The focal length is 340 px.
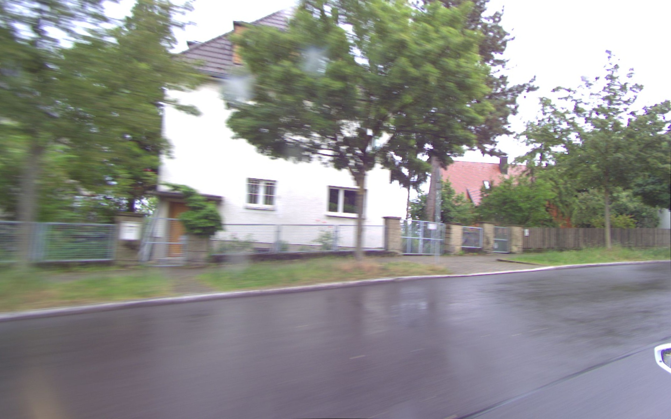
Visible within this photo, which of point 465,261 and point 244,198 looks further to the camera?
point 244,198

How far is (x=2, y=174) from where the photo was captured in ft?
28.2

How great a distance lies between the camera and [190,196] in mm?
10423

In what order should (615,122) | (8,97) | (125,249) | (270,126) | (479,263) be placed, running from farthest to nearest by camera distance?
(615,122), (479,263), (125,249), (270,126), (8,97)

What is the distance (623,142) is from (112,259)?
18.6 m

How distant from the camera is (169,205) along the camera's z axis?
13724 mm

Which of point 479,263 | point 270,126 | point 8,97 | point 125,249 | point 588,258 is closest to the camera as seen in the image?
point 8,97

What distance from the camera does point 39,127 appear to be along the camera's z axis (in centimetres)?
566

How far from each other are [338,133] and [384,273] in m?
4.17

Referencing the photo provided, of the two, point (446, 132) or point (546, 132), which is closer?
point (446, 132)

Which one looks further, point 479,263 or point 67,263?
point 479,263

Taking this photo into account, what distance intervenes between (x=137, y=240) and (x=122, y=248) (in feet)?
1.37

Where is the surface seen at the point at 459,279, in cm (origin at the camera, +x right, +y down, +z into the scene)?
(304, 162, 862)

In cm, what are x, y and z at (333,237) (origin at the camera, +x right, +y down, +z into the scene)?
(-16, 94, 1306)

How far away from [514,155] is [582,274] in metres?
12.2

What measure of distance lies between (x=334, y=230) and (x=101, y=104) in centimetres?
988

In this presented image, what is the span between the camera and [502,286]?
16.9 meters

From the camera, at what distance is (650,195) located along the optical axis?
1725 centimetres

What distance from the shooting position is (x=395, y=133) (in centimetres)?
1005

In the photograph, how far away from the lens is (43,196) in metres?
10.3

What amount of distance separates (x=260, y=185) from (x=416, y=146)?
22.6 feet

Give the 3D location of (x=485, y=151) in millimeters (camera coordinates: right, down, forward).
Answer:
(7703, -3020, 17922)

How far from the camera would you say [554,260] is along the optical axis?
474 inches
